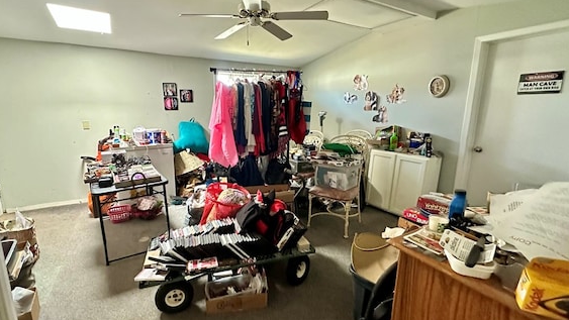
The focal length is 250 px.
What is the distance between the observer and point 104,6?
7.32 ft

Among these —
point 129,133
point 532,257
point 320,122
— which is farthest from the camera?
point 320,122

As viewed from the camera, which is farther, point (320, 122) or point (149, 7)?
point (320, 122)

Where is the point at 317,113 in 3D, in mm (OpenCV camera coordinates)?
(623, -887, 4788)

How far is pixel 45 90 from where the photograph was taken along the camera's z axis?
3.06 metres

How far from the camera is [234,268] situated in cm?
176

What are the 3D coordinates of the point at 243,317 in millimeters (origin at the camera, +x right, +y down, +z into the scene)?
(-282, 1057, 1658)

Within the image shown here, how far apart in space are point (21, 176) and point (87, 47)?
74.7 inches

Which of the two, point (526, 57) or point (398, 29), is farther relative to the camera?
point (398, 29)

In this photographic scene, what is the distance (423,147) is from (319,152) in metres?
1.21

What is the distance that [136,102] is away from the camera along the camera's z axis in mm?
3730

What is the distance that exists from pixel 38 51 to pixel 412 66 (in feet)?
15.4

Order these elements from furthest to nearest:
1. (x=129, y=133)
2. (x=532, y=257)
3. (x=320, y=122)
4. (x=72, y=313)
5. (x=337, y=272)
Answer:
(x=320, y=122)
(x=129, y=133)
(x=337, y=272)
(x=72, y=313)
(x=532, y=257)

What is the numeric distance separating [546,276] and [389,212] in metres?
2.98

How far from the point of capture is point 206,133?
4417 mm

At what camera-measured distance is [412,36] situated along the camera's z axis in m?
3.16

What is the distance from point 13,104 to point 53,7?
1564 millimetres

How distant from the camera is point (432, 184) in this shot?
3055 mm

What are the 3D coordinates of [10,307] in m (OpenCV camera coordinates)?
(-1.37, 0.74, 1.17)

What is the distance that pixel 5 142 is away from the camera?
9.56 ft

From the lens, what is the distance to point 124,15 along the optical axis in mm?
2456

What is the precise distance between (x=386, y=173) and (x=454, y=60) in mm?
1461

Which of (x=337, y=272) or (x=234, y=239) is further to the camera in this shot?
(x=337, y=272)
